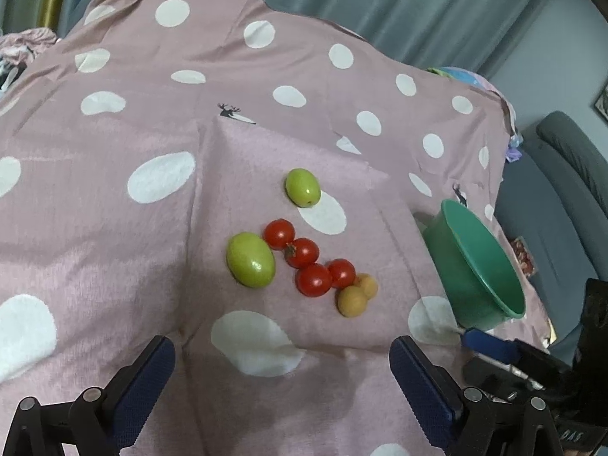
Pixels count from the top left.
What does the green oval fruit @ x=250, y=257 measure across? The green oval fruit @ x=250, y=257 is approximately 35 millimetres in width.
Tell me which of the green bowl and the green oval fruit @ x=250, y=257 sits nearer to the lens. In the depth comparison of the green bowl and the green oval fruit @ x=250, y=257, the closer one is the green oval fruit.
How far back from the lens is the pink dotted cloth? Relative to the camera, the pink dotted cloth sits at a depth of 190 millimetres.
